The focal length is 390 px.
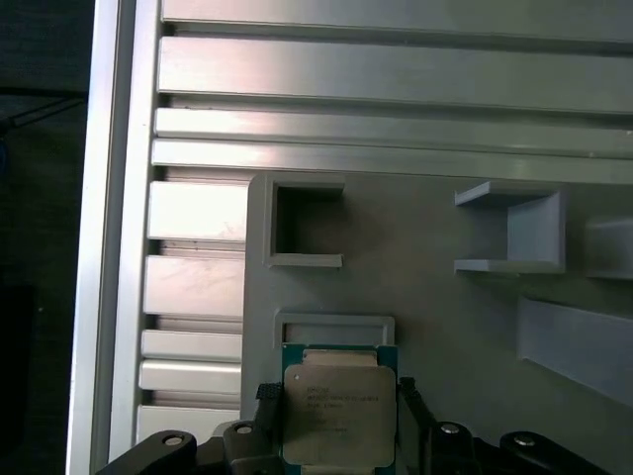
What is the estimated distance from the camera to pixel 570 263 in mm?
202

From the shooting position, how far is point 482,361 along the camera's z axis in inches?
7.90

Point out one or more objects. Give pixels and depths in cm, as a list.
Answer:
- open square pocket (306,222): 20.3 cm

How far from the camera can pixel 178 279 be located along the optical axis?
210 mm

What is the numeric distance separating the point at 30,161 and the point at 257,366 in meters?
1.196

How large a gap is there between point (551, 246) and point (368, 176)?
0.090 m

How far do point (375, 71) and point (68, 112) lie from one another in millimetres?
1159

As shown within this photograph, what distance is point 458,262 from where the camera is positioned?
0.195m

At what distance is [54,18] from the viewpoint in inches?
43.37

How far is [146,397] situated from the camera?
210mm

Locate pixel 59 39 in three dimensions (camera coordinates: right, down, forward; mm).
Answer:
(-722, -573, 1098)

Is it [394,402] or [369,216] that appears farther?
[369,216]

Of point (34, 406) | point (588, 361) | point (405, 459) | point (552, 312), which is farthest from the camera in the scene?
point (34, 406)

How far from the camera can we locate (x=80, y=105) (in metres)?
1.080

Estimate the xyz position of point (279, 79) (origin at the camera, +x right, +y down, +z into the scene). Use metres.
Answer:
(-0.019, -0.088, 0.212)

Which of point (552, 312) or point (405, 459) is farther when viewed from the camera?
point (552, 312)

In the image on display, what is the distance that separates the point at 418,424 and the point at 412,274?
92 millimetres

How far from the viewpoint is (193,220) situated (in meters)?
0.210
